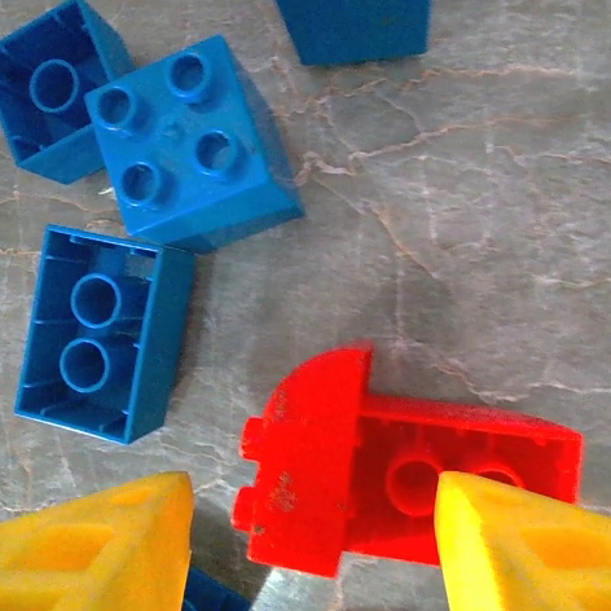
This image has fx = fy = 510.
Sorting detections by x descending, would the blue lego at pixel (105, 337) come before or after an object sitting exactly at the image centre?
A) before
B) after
B
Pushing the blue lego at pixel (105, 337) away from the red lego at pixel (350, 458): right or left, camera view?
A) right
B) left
B
